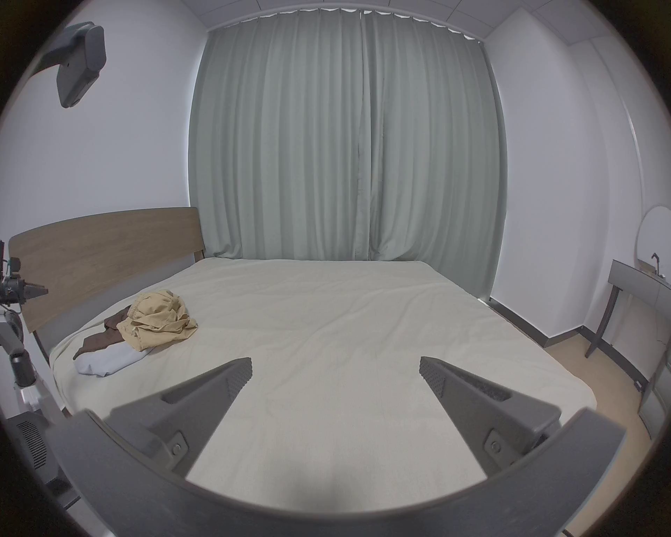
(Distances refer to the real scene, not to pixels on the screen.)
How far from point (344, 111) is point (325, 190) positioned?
0.662 meters

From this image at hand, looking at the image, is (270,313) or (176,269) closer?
(270,313)

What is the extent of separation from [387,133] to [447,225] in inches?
34.23

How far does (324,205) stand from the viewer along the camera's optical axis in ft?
4.488

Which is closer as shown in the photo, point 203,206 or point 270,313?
point 270,313

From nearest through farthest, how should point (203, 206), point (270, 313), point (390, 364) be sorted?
point (390, 364) → point (270, 313) → point (203, 206)

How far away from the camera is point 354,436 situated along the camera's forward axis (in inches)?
10.17

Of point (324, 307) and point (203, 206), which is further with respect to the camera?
point (203, 206)

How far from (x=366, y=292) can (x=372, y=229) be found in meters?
0.698

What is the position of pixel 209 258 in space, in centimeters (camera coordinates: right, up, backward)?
(-112.0, 9.4, -142.0)

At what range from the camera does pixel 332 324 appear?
61.3 centimetres

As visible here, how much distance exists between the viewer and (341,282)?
3.281 ft

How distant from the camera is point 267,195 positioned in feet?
4.352

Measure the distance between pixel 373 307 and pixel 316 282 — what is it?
0.382 m

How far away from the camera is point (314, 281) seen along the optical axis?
1009 mm

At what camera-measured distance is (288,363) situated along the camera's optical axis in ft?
1.435

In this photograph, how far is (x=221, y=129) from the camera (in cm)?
111.9

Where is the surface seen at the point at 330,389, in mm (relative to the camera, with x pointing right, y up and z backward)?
(-11, -271, -364)

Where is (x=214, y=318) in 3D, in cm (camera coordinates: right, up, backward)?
(-46.7, -19.3, -61.4)

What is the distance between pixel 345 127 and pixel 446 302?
1.380 m

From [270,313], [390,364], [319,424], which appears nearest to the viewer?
[319,424]

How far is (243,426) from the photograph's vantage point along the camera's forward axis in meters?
0.262

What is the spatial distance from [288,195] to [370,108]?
919 millimetres
